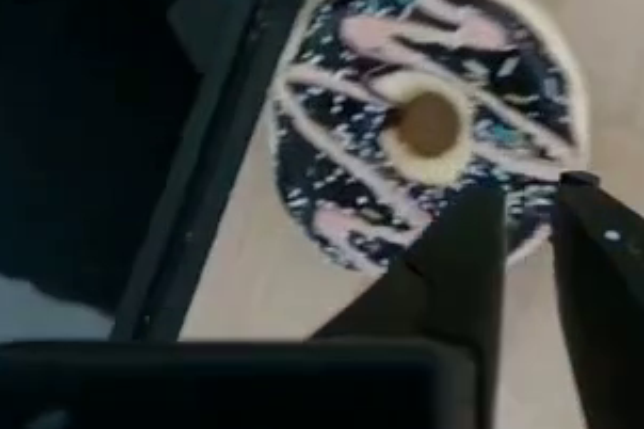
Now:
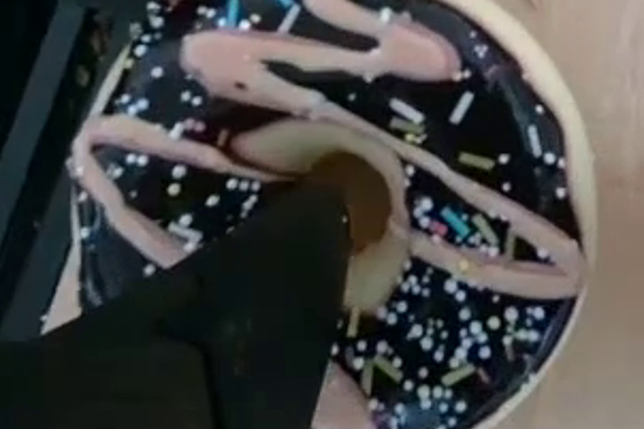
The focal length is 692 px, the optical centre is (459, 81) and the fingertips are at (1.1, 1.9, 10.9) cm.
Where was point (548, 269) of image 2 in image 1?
[555, 163]
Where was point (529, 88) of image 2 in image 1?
[548, 56]
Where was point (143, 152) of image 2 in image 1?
[320, 86]
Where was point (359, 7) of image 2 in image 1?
[449, 4]
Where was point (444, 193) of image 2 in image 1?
[494, 117]
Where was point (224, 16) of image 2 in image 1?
[368, 7]
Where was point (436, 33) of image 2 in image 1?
[495, 21]
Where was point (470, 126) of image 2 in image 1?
[513, 78]
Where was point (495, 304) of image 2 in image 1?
[525, 182]
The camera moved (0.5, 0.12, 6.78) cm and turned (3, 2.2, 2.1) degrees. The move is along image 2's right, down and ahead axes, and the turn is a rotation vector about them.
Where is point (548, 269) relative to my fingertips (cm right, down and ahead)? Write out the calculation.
Match in image 1: (555, 163)
Lens distortion: small
With the camera's turn undone = (555, 163) rotated by (-3, -2.2, -2.1) degrees = (532, 196)
Parallax in y = 196 − 269 = -73 px
Pixels from centre = 196 − 81 = 115 px
Depth = (focal length × move down − pixels from centre × move ahead) ÷ parallax = (692 × 0.12 − 115 × 6.78) ÷ (-73) = (83.04 − 779.7) ÷ (-73) = -696.66 ÷ (-73) = 9.5 cm
Right of the camera = (x − centre x) × depth ÷ focal length = (548 − 459) × 9.5 ÷ 692 = 1.2 cm
Down from the camera = (y − centre y) × depth ÷ focal length = (269 − 81) × 9.5 ÷ 692 = 2.6 cm
From the fingertips = (right, down, depth) − fingertips = (1.2, 2.6, 9.5) − (1.1, 1.9, 10.9) = (0.1, 0.7, -1.4) cm
Between the fingers? yes
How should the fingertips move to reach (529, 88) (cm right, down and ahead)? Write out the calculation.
Match in image 1: (548, 56)
Lens distortion: small
With the camera's turn undone = (548, 56) rotated by (-3, -2.2, -2.1) degrees = (521, 90)
Parallax in x = 521 − 529 = -8 px, too small to triangulate
Depth by eye ≈ 10.0 cm
Right of the camera = (x − centre x) × depth ÷ focal length = (529 − 459) × 10.0 ÷ 692 = 1.0 cm
Down from the camera = (y − centre y) × depth ÷ focal length = (88 − 81) × 10.0 ÷ 692 = 0.1 cm
From the fingertips = (right, down, depth) − fingertips = (1.0, 0.1, 10.0) − (1.1, 1.9, 10.9) = (-0.1, -1.8, -0.9) cm
Between the fingers? no
